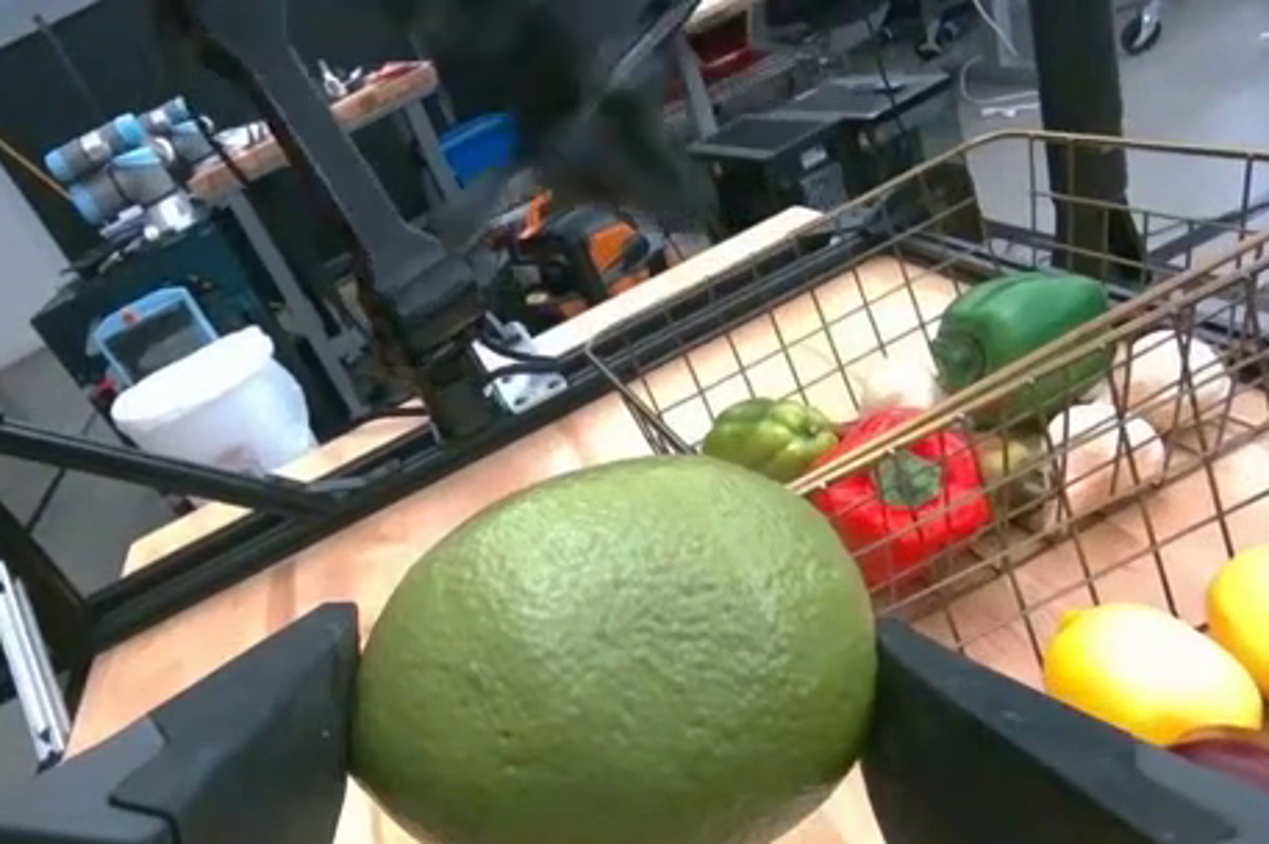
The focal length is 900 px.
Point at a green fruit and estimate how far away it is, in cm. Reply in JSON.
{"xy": [620, 664], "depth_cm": 8.5}
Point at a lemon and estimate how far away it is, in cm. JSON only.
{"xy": [1137, 667], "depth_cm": 29.6}
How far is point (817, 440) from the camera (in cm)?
45.2
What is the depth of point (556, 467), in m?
0.66
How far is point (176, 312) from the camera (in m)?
2.54
